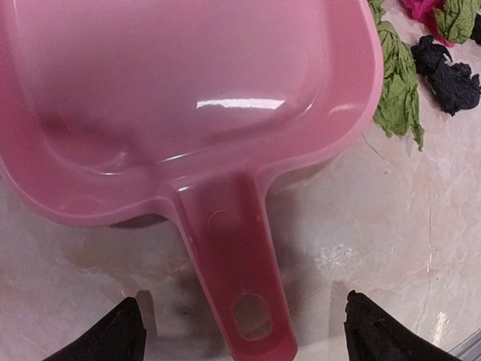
If I'm facing the camera, should I look to my right or left of the green scrap @ (x=396, y=116) to find the pink dustpan @ (x=167, y=108)?
=> right
Sweeping right in the camera image, does the gripper travel toward or away from the green scrap @ (x=396, y=116)?
=> toward
